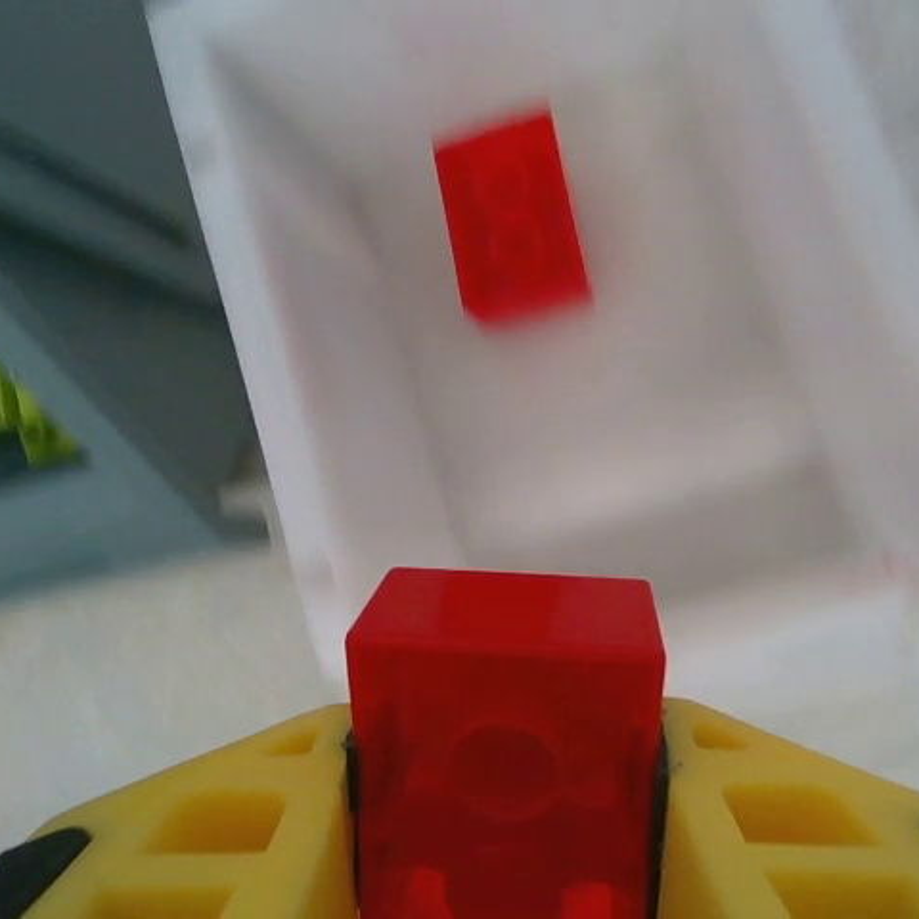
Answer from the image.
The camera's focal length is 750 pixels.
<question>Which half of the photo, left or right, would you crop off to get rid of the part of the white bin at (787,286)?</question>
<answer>right</answer>
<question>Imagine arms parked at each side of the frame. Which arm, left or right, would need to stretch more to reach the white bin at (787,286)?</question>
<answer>left</answer>
